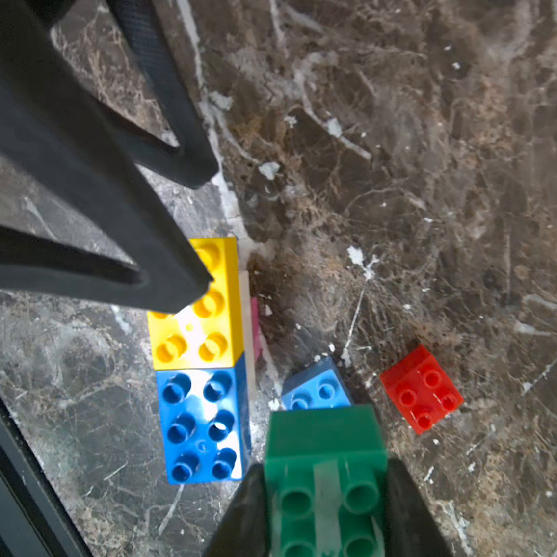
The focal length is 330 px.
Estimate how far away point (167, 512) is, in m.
0.206
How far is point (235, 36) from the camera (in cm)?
16.5
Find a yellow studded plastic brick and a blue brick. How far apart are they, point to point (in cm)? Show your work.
Yellow studded plastic brick: pixel (198, 335), depth ~ 12.8 cm
Blue brick: pixel (201, 397), depth ~ 13.2 cm
Gap across the image ~ 2.3 cm
Depth gap = 13.2 - 12.8 = 0.4 cm
Distance = sqrt(gap across the image**2 + depth gap**2) = sqrt(2.3**2 + 0.4**2) = 2.3 cm
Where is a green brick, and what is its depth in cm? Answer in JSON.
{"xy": [325, 456], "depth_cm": 8.4}
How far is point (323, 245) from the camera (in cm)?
18.4
